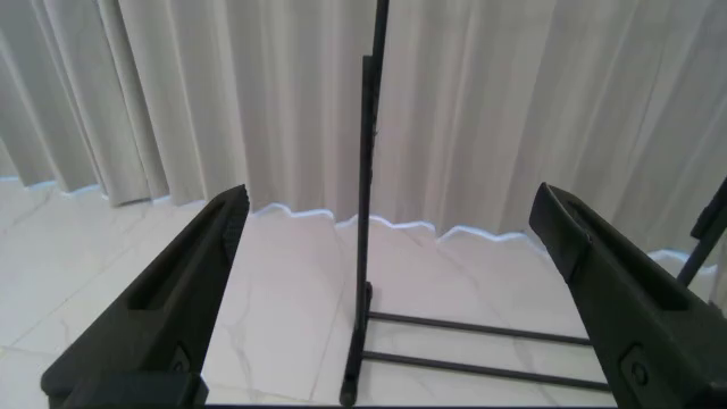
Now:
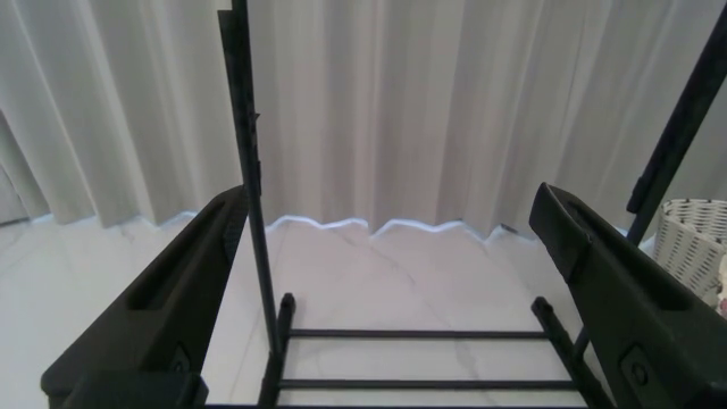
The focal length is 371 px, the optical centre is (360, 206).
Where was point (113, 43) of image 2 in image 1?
[240, 60]
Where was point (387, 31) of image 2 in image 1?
[474, 59]
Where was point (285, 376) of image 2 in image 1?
[366, 349]
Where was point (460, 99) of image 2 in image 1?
[534, 122]
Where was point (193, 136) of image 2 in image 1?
[292, 139]
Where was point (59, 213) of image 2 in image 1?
[176, 195]
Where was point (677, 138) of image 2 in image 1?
out of view
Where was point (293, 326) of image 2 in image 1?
[371, 309]
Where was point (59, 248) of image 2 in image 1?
[178, 224]
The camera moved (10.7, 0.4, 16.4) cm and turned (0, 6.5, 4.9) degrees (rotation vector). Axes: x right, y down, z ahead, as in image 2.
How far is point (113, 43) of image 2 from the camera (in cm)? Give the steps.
Match in image 1: (240, 60)
Lens distortion: small
With the camera's turn undone = (240, 60) rotated by (0, -6.5, -4.9) degrees = (179, 66)
Parallax in x = 179 - 113 = 66 px
Pixels from centre = 179 - 360 = -181 px
Depth = (focal length · move right - pixels from centre · move ahead) / parallax = (371 · 10.7 - (-181) · 16.4) / 66 = (3969.7 - (-2968.4)) / 66 = 6938.1 / 66 = 105.1 cm
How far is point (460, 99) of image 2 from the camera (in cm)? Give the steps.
Match in image 1: (534, 122)
Lens distortion: small
With the camera's turn undone = (534, 122) rotated by (0, -6.5, -4.9) degrees = (478, 113)
Parallax in x = 478 - 460 = 18 px
Pixels from centre = 478 - 360 = 118 px
Depth = (focal length · move right - pixels from centre · move ahead) / parallax = (371 · 10.7 - 118 · 16.4) / 18 = (3969.7 - 1935.2) / 18 = 2034.5 / 18 = 113.0 cm
